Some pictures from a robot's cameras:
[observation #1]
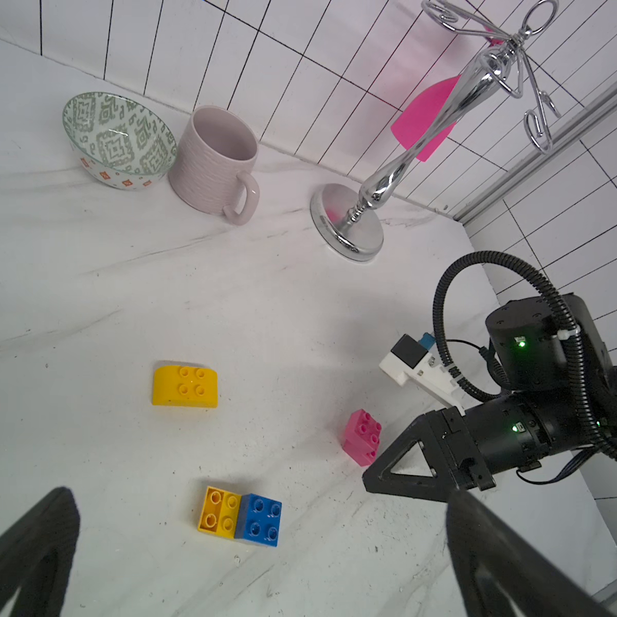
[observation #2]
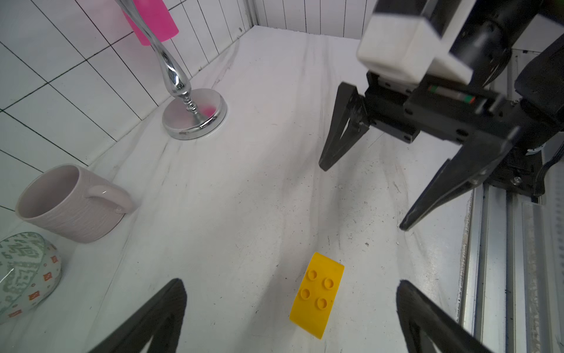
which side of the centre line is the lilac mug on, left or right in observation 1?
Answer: Left.
